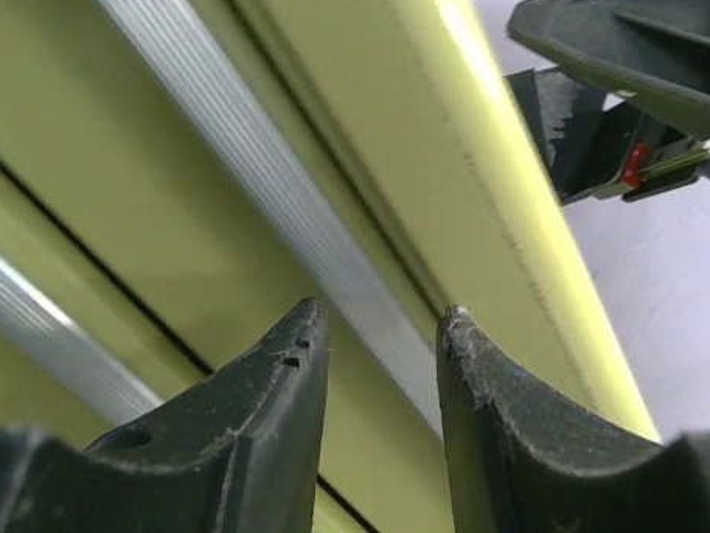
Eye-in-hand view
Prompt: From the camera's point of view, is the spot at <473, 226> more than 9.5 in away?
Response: No.

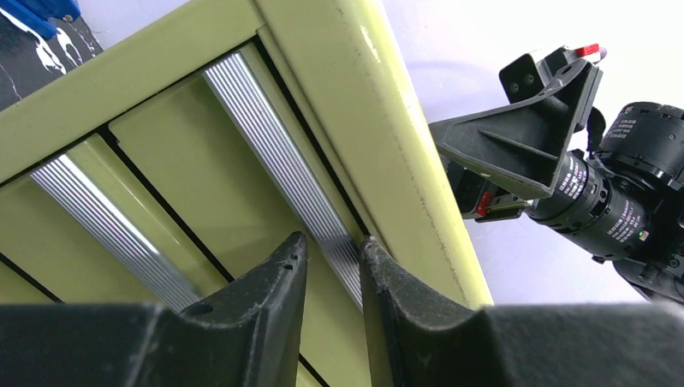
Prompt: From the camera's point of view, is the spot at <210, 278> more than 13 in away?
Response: No.

